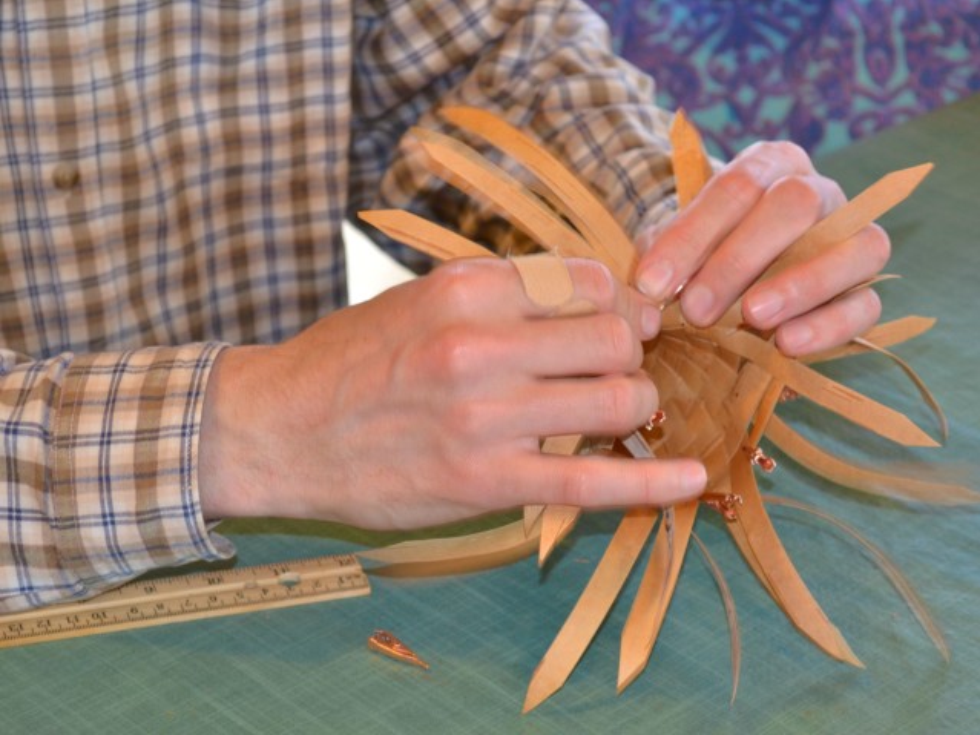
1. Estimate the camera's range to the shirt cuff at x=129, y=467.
Roughly 0.790 m from the viewpoint.
